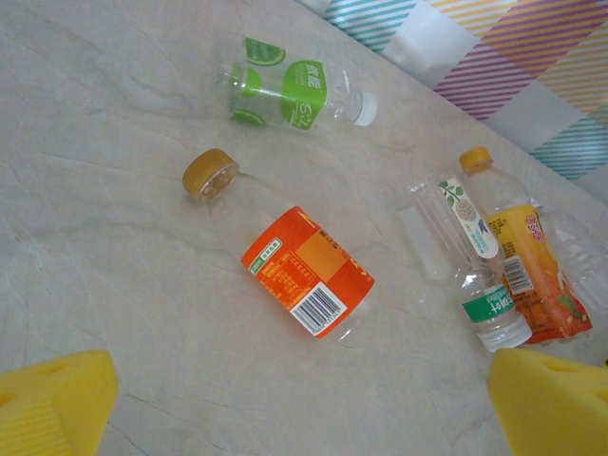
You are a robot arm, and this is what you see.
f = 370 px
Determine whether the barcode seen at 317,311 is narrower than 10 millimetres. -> no
